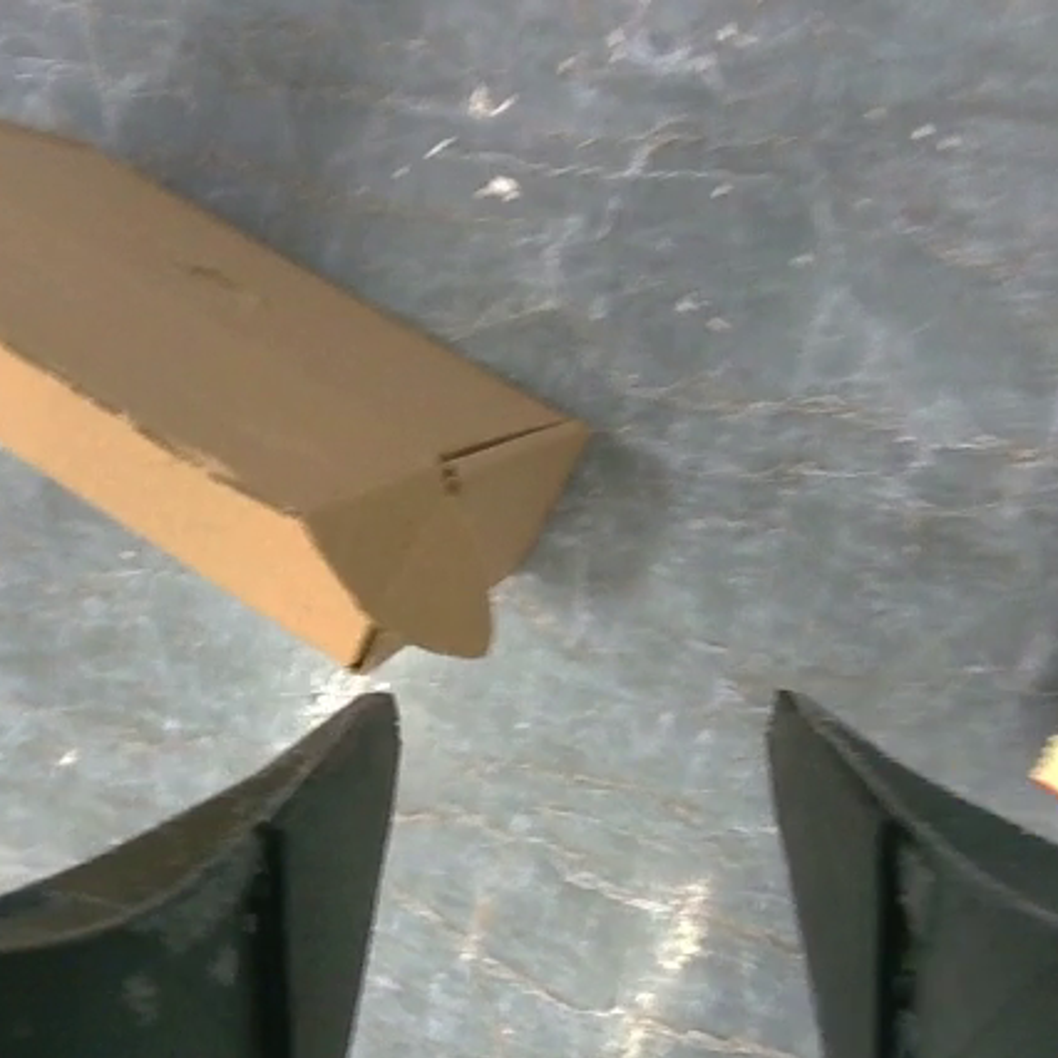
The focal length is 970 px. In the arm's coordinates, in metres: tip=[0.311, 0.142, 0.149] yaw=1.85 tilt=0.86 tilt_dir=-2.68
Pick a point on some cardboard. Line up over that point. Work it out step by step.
Cardboard: pixel (269, 428)
Spot straight below the gripper: (676, 639)
Error right in the image ≈ -0.062 m
Error up in the image ≈ 0.048 m
Image right, in the arm's axes = (cos(yaw), sin(yaw)) = (cos(1.85), sin(1.85)) = (-0.276, 0.961)
Image up, in the arm's axes = (-sin(yaw), cos(yaw)) = (-0.961, -0.276)
Move = error right × image right + error up × image up = -0.062 × (-0.276, 0.961) + 0.048 × (-0.961, -0.276) = (-0.029, -0.073) m
Target = tip + move = (0.311, 0.142) + (-0.029, -0.073) = (0.282, 0.069) m
Distance to move = √((-0.029)² + (-0.073)²) = 0.079 m
Lined up to begin with (within 0.02 m)? 0.079 ≥ 0.02, so no
